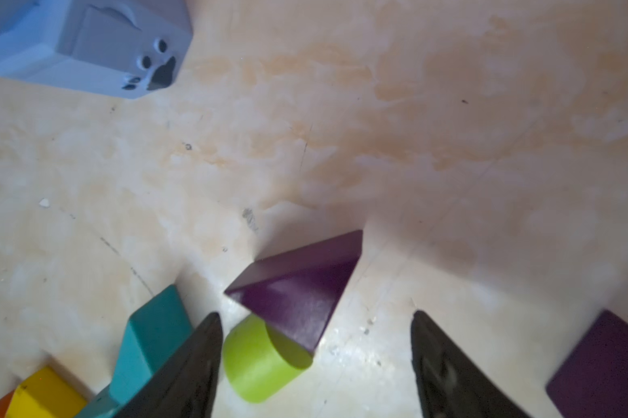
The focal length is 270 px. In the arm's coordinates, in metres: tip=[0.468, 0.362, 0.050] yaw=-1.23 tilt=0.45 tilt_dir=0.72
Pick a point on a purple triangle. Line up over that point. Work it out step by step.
Purple triangle: pixel (296, 287)
Going straight down, the gripper lands at: (315, 323)
Offset right in the image ~ -0.007 m
Offset up in the image ~ 0.012 m
Image right, in the arm's axes = (cos(yaw), sin(yaw)) = (cos(-1.23), sin(-1.23)) = (0.334, -0.942)
Image up, in the arm's axes = (-sin(yaw), cos(yaw)) = (0.942, 0.334)
Move = offset right * image right + offset up * image up = -0.007 * (0.334, -0.942) + 0.012 * (0.942, 0.334) = (0.009, 0.011) m
Target = tip + move = (0.468, 0.362) + (0.009, 0.011) = (0.477, 0.373) m
Length of the move = sqrt(0.009**2 + 0.011**2) = 0.014 m
Lined up already (within 0.02 m)? 0.014 < 0.02, so yes
